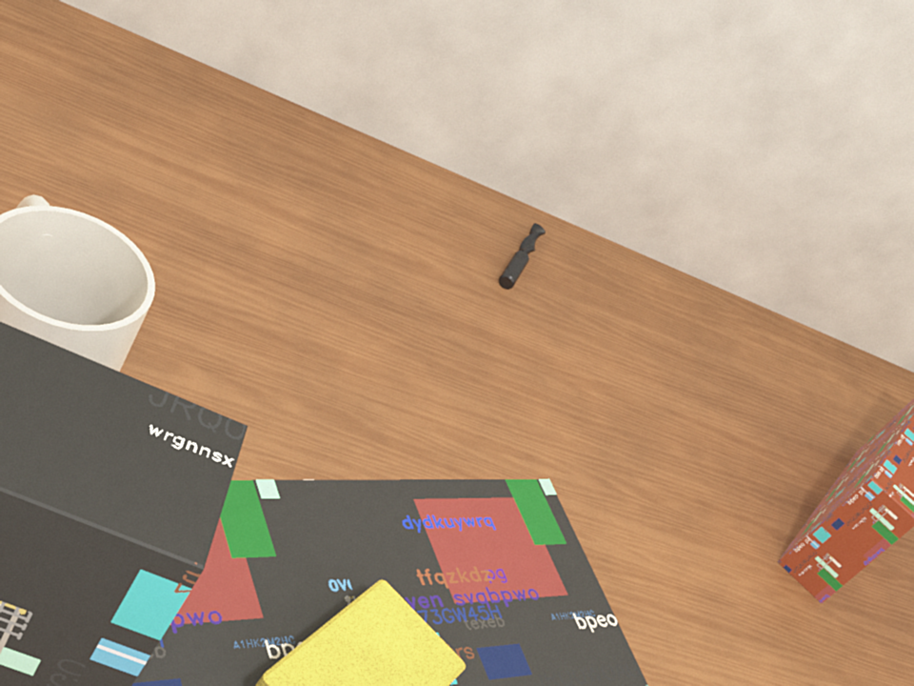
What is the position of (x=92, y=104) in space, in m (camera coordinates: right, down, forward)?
(-0.230, -0.151, 0.771)

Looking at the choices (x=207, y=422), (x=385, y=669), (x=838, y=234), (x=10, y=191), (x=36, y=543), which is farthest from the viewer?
(x=838, y=234)

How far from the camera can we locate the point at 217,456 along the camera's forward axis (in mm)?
399

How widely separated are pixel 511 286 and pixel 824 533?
0.862ft

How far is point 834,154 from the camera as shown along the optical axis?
92.1 cm

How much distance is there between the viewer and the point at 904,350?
1055 millimetres

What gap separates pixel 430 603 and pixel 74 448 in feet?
0.941

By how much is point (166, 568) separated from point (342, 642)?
0.193 metres

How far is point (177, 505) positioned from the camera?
378 millimetres

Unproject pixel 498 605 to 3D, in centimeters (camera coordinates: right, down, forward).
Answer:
(2.2, 13.8, 64.3)

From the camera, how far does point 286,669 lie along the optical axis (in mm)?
523

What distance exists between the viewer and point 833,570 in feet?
2.515

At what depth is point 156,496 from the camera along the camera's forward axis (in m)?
0.376

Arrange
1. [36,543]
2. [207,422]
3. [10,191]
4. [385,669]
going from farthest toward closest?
[10,191] > [385,669] > [207,422] > [36,543]

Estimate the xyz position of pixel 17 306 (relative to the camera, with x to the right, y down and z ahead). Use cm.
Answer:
(-17.9, -1.5, 49.6)

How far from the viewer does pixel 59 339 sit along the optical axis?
0.504 meters

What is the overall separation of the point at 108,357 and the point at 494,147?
1.482 feet

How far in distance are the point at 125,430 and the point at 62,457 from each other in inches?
0.96

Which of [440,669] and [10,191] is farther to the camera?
[10,191]

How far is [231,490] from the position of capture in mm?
610

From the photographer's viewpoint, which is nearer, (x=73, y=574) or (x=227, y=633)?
(x=73, y=574)

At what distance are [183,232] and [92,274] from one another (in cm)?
16.2
